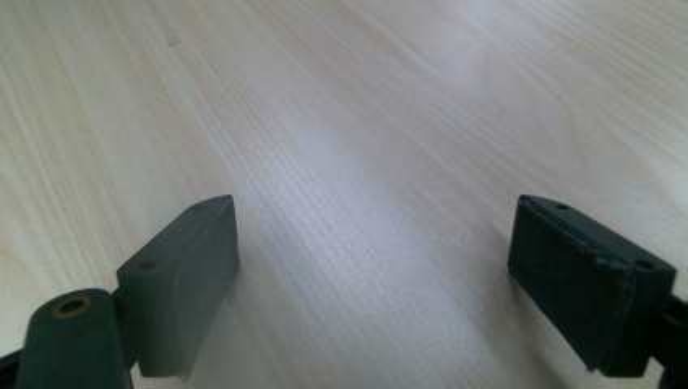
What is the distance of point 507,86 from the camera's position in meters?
0.137

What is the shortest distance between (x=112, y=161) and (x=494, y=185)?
131 mm

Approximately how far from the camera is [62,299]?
0.197 feet

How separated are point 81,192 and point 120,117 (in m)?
0.032

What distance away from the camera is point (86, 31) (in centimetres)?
15.6

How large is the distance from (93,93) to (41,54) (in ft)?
0.123

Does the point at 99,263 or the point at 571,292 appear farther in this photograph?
the point at 99,263

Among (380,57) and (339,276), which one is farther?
(380,57)

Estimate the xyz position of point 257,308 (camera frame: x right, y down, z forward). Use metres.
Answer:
(-0.024, 0.032, 0.099)

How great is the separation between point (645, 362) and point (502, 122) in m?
0.088

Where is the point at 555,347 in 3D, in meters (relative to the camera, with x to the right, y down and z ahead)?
(0.056, 0.041, 0.093)

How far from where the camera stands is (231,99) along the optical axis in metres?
0.136

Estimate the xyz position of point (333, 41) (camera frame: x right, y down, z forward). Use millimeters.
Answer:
(-4, -66, 151)

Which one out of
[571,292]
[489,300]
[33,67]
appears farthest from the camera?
[33,67]

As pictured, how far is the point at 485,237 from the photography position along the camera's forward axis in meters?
0.108

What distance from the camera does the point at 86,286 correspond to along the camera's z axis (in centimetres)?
10.1

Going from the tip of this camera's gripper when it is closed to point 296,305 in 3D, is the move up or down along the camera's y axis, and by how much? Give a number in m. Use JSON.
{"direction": "down", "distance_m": 0.025}

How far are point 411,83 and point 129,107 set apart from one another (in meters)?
0.109

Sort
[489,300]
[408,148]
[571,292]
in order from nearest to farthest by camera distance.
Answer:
1. [571,292]
2. [489,300]
3. [408,148]

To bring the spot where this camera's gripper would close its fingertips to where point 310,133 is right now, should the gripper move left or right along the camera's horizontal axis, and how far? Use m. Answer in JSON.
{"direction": "left", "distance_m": 0.021}

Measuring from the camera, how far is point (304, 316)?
0.320ft

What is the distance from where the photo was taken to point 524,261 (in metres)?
0.082

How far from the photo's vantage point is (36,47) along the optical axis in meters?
0.151

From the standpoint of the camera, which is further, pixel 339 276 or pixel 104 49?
pixel 104 49

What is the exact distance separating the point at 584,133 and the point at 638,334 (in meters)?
0.088

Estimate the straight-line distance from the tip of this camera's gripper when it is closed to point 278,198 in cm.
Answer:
3.1

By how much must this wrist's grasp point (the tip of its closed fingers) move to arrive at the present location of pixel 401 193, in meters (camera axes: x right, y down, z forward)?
(0.010, -0.007, 0.003)
